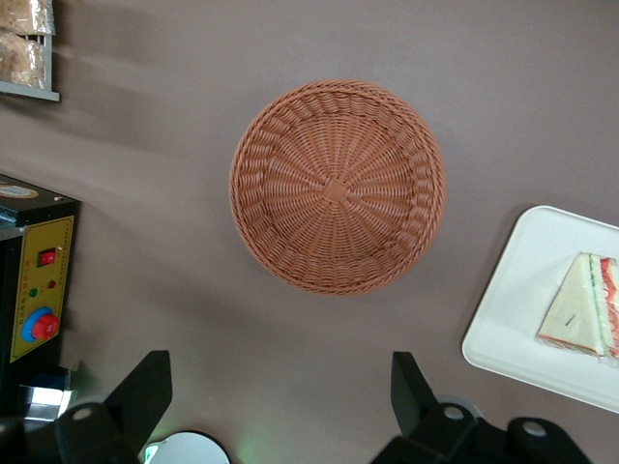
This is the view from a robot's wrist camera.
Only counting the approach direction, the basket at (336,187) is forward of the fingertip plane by 398 millimeters.
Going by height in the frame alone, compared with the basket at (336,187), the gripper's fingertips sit lower.
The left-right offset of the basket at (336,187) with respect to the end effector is 49 millimeters to the right.
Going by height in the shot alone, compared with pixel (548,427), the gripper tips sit higher.
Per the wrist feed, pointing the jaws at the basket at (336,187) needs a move up.
